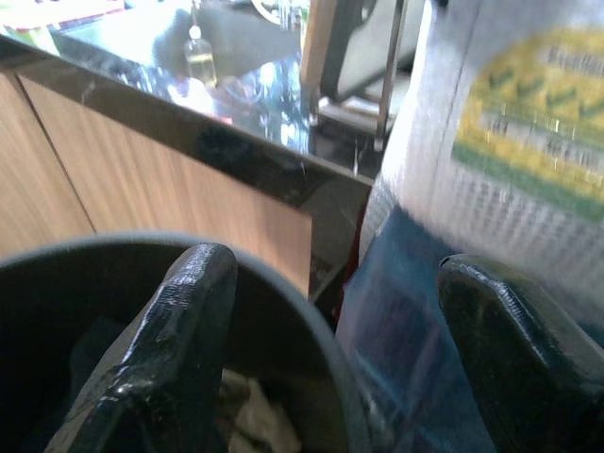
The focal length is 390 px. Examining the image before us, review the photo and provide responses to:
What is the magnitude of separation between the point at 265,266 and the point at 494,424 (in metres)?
0.179

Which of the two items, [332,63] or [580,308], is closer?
[580,308]

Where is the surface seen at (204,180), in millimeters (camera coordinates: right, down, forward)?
(-182, -83, 694)

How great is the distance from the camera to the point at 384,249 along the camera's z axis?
1.222 feet

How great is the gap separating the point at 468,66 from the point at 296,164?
0.340 m

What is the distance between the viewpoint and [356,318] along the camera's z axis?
17.93 inches

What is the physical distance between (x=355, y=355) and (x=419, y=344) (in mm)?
118

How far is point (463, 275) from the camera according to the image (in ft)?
0.285

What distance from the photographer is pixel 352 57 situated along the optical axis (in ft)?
1.303

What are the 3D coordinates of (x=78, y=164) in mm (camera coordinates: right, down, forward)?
(-655, -179, 1105)

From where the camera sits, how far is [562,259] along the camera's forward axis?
0.711ft

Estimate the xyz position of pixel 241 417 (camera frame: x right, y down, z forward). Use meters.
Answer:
(-0.051, 0.155, 0.308)

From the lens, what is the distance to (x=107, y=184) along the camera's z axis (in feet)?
3.376

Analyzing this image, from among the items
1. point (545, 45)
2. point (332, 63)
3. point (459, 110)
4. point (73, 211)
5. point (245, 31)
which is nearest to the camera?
point (545, 45)

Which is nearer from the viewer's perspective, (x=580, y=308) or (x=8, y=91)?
(x=580, y=308)

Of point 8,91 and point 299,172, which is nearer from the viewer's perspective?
point 299,172

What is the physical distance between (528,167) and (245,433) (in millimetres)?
272

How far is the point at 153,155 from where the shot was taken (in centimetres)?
77.9

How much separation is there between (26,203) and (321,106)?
117.0cm

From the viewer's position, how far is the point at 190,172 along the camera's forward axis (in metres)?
0.717

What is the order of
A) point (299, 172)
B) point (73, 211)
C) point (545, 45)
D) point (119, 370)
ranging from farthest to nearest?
point (73, 211) > point (299, 172) > point (545, 45) > point (119, 370)

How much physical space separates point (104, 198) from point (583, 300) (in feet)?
3.805

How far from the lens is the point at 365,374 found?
43.5 centimetres
